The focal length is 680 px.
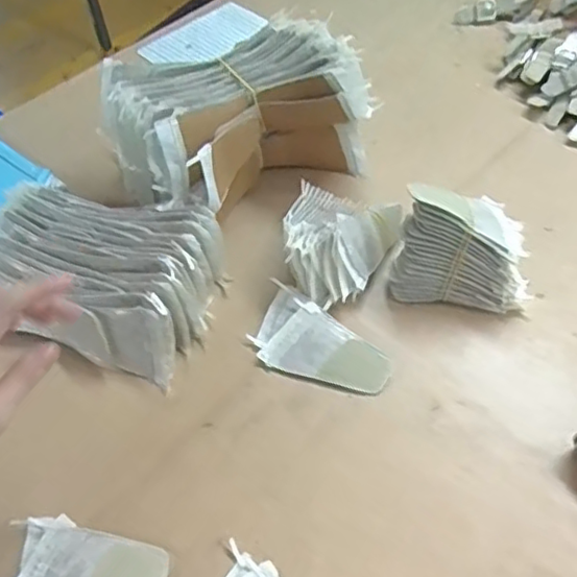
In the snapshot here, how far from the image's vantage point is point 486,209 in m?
0.53

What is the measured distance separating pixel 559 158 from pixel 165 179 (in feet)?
1.24

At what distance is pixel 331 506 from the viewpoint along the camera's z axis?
452 mm

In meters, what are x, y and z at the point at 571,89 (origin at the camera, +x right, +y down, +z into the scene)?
(0.284, -0.200, 0.681)

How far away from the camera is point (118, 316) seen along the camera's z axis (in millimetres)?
525

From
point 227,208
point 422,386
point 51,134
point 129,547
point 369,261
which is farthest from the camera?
point 51,134

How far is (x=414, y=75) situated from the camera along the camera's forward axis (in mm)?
757

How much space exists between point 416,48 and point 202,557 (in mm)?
607

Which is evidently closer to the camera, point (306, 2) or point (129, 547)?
point (129, 547)

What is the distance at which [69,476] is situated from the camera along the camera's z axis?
0.48m

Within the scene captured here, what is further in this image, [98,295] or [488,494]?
[98,295]

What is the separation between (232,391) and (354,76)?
11.45 inches

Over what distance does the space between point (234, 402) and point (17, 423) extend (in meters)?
0.16

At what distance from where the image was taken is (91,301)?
0.53 m

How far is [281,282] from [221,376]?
9.2cm

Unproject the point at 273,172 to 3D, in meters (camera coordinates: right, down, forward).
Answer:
(-0.014, -0.114, 0.672)

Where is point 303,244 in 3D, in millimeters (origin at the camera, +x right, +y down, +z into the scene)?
(11, -34, 535)

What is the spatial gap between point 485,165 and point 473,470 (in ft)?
1.05

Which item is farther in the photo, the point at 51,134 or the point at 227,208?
the point at 51,134

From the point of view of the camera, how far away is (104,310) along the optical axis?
0.53 m

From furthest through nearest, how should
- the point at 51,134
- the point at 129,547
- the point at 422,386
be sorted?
the point at 51,134
the point at 422,386
the point at 129,547

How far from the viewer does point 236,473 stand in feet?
1.54

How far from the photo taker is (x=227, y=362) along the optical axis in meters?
0.54
